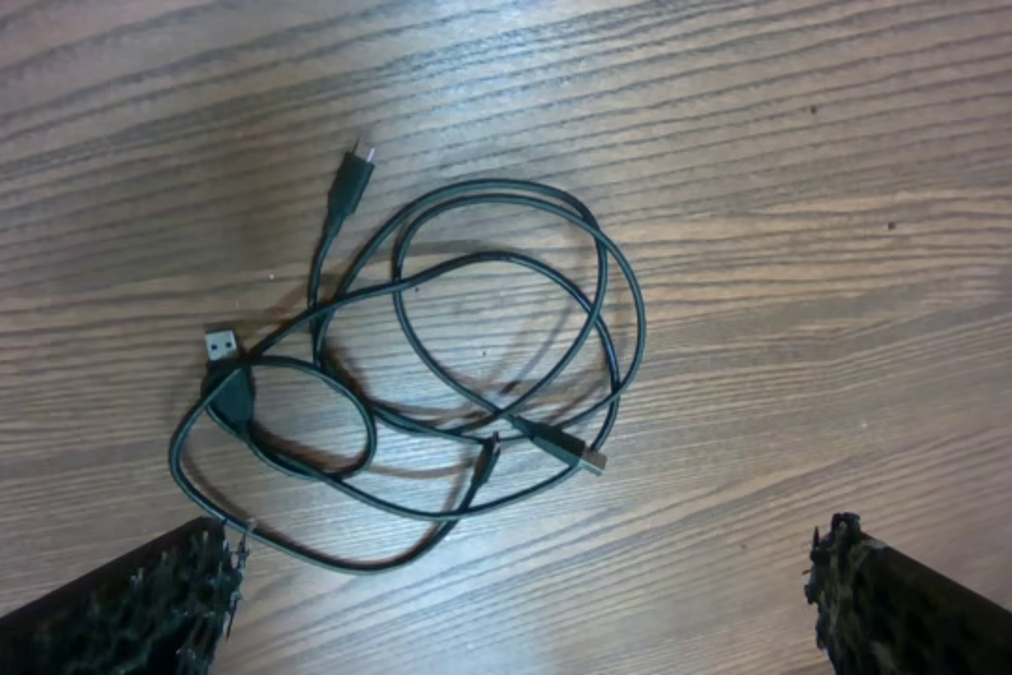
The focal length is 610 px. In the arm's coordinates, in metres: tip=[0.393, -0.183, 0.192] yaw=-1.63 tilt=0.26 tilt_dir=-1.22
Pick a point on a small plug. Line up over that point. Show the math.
Small plug: pixel (550, 437)
Where the gripper would land: (428, 270)
Gap right in the image ≈ 0.053 m
Gap up in the image ≈ -0.082 m
Image right, in the arm's axes = (cos(yaw), sin(yaw)) = (cos(-1.63), sin(-1.63)) = (-0.059, -0.998)
Image up, in the arm's axes = (-sin(yaw), cos(yaw)) = (0.998, -0.059)
Move = gap right * image right + gap up * image up = 0.053 * (-0.059, -0.998) + (-0.082) * (0.998, -0.059) = (-0.085, -0.048) m
New position = tip + move = (0.393, -0.183) + (-0.085, -0.048) = (0.308, -0.231) m
Length of the move = sqrt((-0.085)^2 + (-0.048)^2) = 0.098 m
Lined up already (within 0.02 m)? 0.098 >= 0.02, so no
